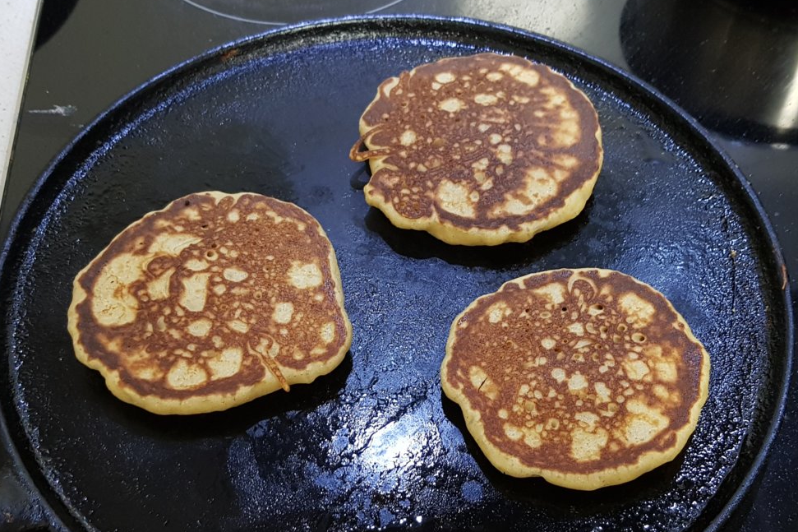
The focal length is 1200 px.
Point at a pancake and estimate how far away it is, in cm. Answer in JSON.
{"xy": [212, 304], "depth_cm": 45.8}
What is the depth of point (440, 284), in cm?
47.7
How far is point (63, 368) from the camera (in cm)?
45.5
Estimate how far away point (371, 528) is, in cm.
42.4
